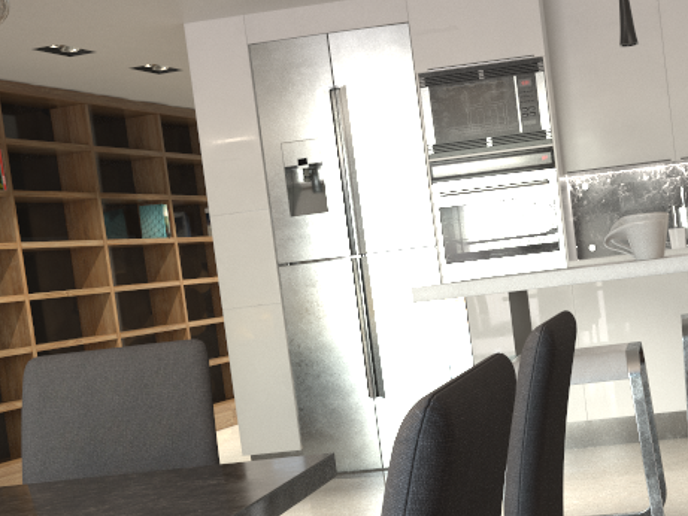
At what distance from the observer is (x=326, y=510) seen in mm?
6034

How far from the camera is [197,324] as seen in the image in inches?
404

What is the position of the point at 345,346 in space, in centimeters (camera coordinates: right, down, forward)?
(1, 48, 712)

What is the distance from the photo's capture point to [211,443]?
99.0 inches

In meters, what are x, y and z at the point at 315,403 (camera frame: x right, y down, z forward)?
(-0.15, 0.79, 7.18)

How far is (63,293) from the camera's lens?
8772mm

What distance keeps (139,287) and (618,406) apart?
406 centimetres

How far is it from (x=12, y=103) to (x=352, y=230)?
2.96 metres

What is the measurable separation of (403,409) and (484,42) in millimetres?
1986

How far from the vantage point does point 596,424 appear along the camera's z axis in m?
6.83

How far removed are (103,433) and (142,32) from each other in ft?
16.9

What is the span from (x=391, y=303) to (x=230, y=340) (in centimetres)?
92

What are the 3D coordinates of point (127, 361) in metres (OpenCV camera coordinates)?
(-0.41, 0.20, 2.58)

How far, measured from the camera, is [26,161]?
9071mm

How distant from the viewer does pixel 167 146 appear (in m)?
10.7

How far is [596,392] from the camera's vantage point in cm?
679

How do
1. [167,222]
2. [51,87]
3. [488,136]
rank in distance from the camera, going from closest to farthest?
[488,136] < [51,87] < [167,222]

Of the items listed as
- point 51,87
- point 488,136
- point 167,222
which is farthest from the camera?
point 167,222

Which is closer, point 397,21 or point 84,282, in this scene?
point 397,21

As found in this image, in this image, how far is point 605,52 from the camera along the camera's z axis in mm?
7004

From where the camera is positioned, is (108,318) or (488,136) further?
(108,318)

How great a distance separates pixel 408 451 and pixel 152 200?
9.35 m

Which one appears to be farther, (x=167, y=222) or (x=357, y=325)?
(x=167, y=222)
